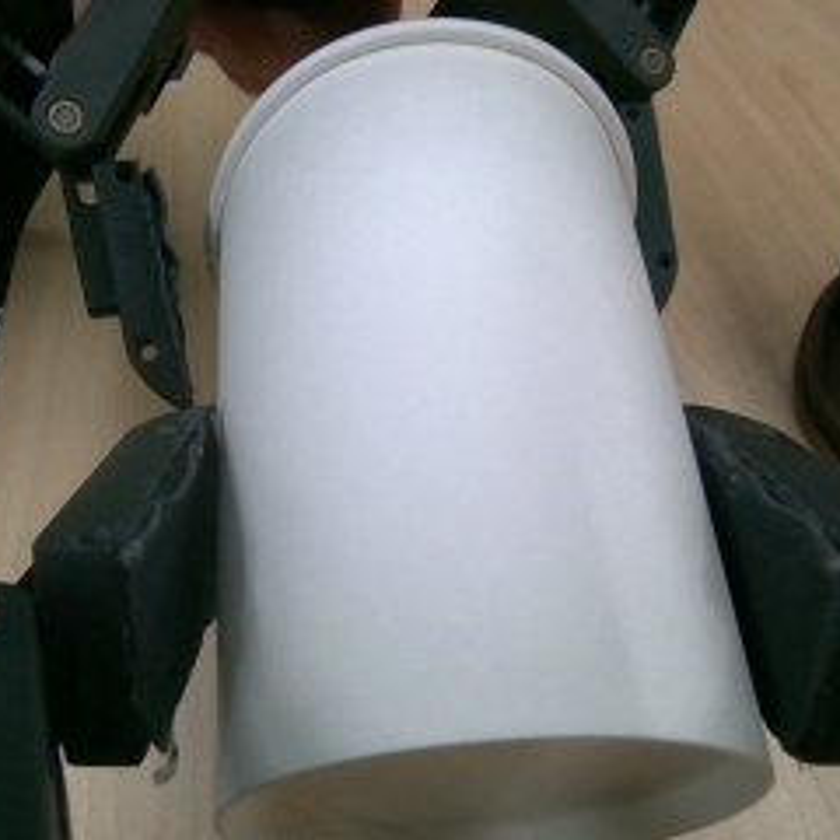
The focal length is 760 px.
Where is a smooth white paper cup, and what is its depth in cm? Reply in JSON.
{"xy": [484, 680], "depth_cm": 6.0}
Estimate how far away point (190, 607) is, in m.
0.079
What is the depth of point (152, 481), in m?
0.075
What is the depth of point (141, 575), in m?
0.067
